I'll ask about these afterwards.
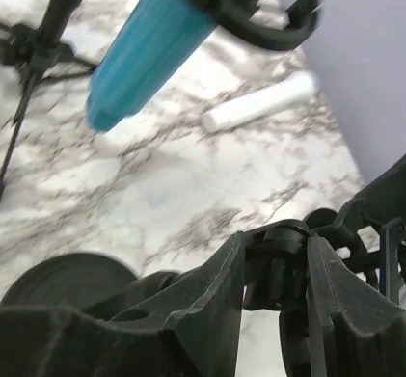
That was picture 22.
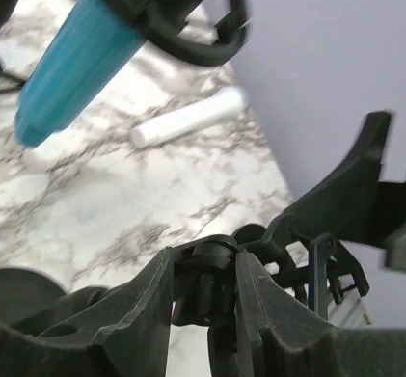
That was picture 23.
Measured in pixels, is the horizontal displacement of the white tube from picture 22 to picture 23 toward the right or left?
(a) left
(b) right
a
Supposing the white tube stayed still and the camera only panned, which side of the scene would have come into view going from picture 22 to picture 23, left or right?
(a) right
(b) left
a
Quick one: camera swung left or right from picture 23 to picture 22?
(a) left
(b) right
a
